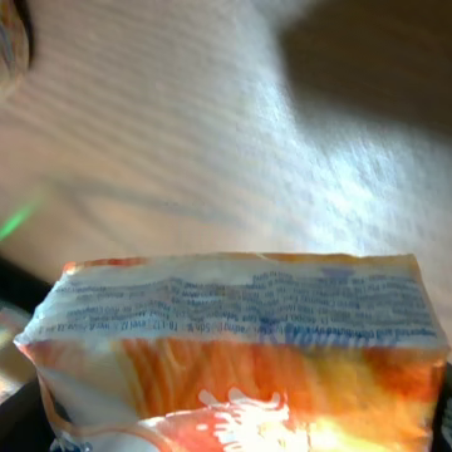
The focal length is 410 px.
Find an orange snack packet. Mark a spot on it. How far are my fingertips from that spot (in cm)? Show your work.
Where the fingertips would meet: at (231, 373), depth ≈ 9.5 cm
Orange snack packet: at (217, 352), depth ≈ 6.2 cm
Ahead = object depth - fingertip depth = 6.2 - 9.5 = -3.3 cm
Right of the fingertips ≈ -0.2 cm
Down from the fingertips ≈ -1.5 cm
Distance = sqrt(ahead^2 + right^2 + down^2) = sqrt((-3.3)^2 + (-0.2)^2 + (-1.5)^2) = 3.6 cm
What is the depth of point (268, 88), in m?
0.113
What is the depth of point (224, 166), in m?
0.144
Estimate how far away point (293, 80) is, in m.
0.108
